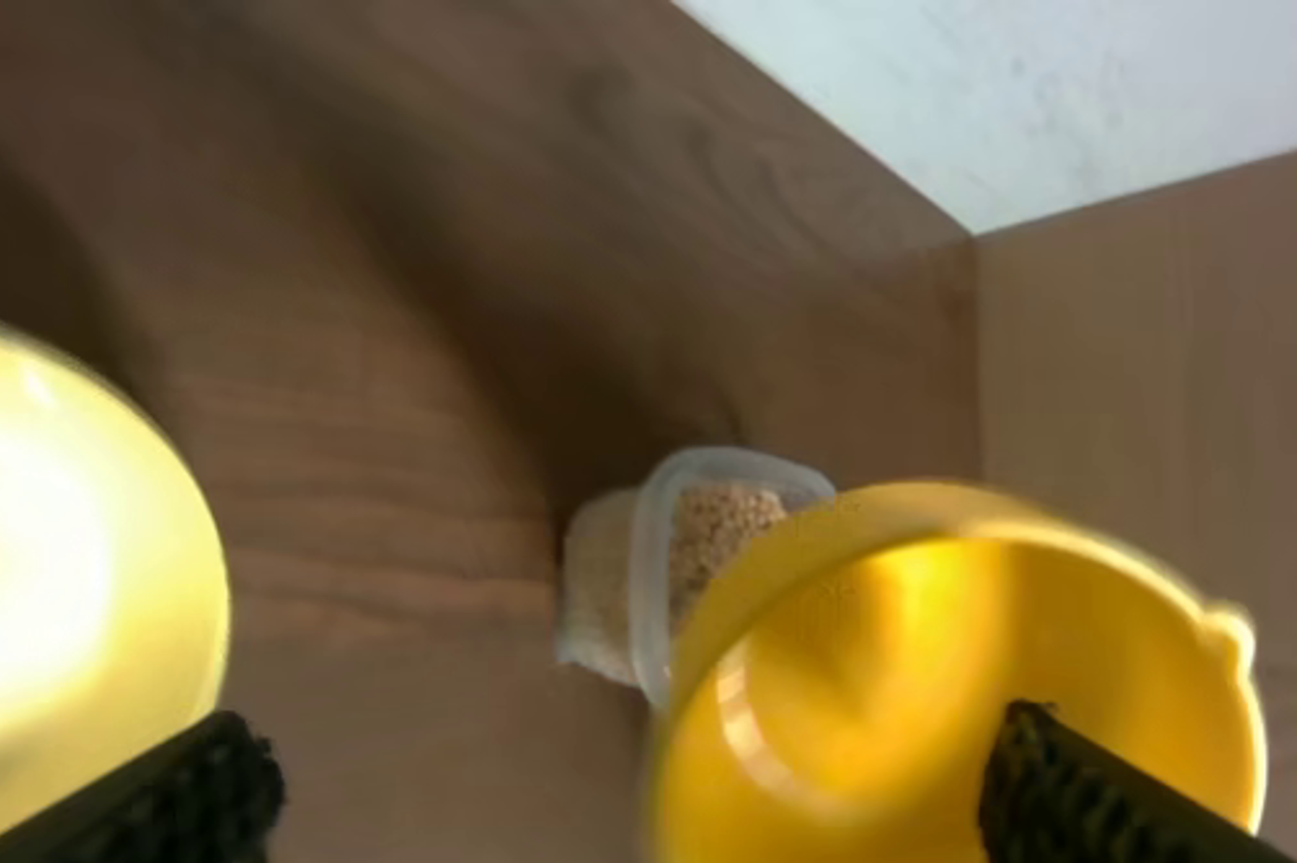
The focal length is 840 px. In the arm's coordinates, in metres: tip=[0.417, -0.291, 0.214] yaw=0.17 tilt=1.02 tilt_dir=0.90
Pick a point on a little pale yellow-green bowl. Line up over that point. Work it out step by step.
Little pale yellow-green bowl: at (16, 567)
Going straight down, the gripper lands at: (94, 666)
Gap right in the image ≈ -0.016 m
Gap up in the image ≈ 0.023 m
Image right, in the arm's axes = (cos(yaw), sin(yaw)) = (cos(0.17), sin(0.17)) = (0.986, 0.169)
Image up, in the arm's axes = (-sin(yaw), cos(yaw)) = (-0.169, 0.986)
Move = gap right × image right + gap up × image up = -0.016 × (0.986, 0.169) + 0.023 × (-0.169, 0.986) = (-0.020, 0.020) m
New position = tip + move = (0.417, -0.291) + (-0.020, 0.020) = (0.397, -0.271) m
Length of the move = √((-0.020)² + 0.020²) = 0.028 m
Lined up before moving (within 0.02 m)? 0.028 ≥ 0.02, so no
